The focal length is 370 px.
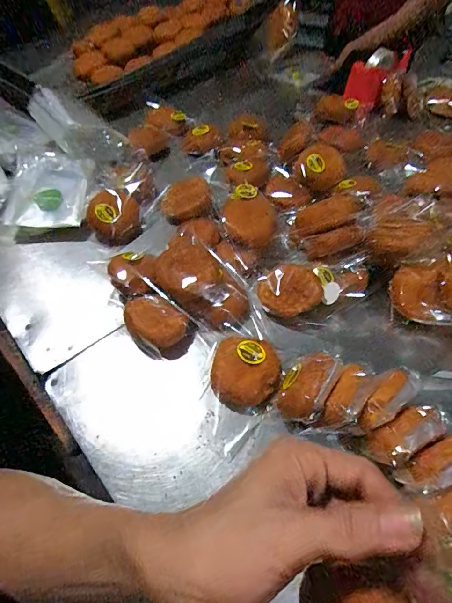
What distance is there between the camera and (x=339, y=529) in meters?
0.167

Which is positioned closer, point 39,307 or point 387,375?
point 387,375

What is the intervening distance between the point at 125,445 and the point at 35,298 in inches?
12.73

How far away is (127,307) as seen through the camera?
599 mm

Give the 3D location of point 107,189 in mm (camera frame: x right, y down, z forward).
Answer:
(-230, -217, 724)

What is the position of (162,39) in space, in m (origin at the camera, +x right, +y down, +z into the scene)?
(-0.164, -0.680, 0.964)

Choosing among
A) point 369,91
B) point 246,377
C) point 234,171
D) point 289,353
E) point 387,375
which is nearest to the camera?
point 387,375

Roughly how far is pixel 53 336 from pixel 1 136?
1.918 feet

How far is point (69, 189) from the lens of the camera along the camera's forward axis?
0.732 m

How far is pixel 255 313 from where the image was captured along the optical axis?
22.63 inches

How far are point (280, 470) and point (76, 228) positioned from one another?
0.644m

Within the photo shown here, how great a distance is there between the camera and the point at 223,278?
0.563m

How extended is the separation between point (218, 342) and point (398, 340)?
282mm

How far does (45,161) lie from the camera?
793 mm

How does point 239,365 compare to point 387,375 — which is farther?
point 239,365

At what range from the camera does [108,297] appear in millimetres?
617

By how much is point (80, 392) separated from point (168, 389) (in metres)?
0.126

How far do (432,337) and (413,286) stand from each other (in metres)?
0.084

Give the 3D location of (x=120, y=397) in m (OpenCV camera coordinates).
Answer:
(-0.152, 0.139, 0.537)

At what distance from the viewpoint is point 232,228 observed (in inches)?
24.43

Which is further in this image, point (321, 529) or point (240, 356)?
point (240, 356)

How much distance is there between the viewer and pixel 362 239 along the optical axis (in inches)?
23.14

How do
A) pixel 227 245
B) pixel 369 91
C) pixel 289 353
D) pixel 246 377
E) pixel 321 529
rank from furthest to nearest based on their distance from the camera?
pixel 369 91
pixel 227 245
pixel 289 353
pixel 246 377
pixel 321 529
